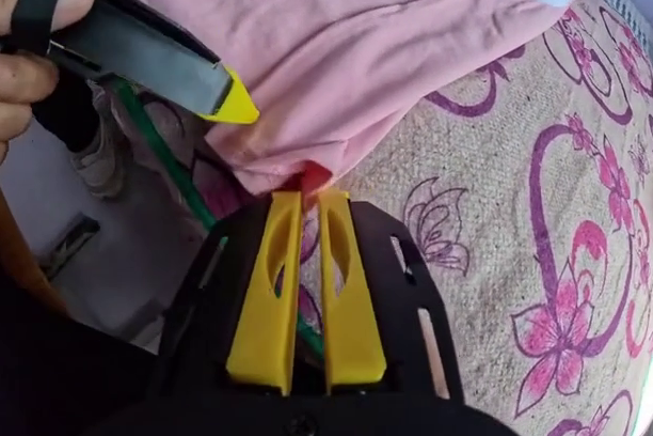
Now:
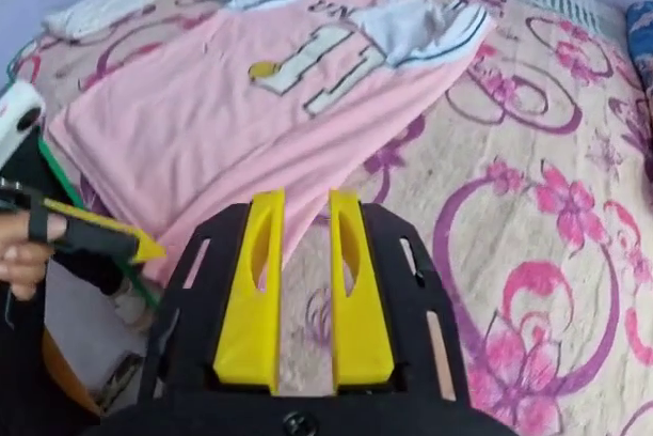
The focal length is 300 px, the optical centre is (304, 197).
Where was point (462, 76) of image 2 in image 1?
[555, 24]
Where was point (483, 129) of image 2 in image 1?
[568, 82]
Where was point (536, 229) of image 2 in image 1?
[596, 194]
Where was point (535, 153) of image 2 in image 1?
[600, 126]
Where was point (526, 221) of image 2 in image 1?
[591, 184]
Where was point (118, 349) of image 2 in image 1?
[73, 210]
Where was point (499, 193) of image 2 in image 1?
[576, 148]
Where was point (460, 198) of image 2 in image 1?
[550, 135]
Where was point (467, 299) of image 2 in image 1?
[552, 237]
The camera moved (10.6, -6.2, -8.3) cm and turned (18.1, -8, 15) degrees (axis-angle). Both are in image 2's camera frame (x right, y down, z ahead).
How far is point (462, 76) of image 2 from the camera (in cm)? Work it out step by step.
Match in image 1: (555, 24)
Lens distortion: too large to triangulate
Depth by eye ≈ 44.5 cm
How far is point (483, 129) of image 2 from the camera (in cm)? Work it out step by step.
Match in image 1: (568, 82)
Lens distortion: too large to triangulate
Depth by eye ≈ 38.4 cm
